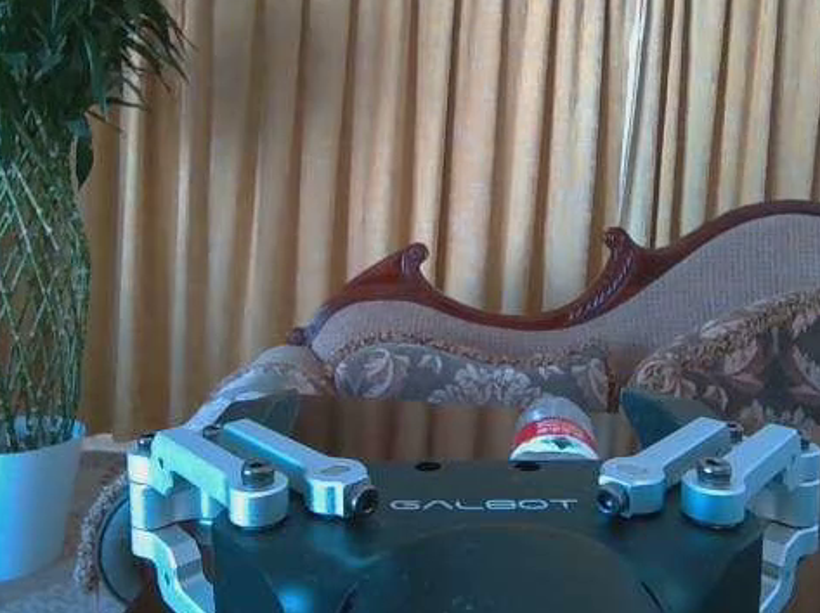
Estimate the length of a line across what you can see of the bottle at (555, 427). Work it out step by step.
True size ≈ 5.8 cm
Endpoints: (517, 427), (592, 427)
Size in pixels = 592 − 517 = 75 px
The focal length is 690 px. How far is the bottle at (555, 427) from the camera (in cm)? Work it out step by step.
Depth = focal length × true size / size in pixels = 690 × 5.8 / 75 = 53.4 cm
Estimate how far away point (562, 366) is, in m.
1.70
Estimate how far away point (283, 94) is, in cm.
241.5
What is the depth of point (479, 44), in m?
2.38
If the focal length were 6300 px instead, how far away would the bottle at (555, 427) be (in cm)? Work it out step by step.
Depth = focal length × true size / size in pixels = 6300 × 5.8 / 75 = 487.2 cm
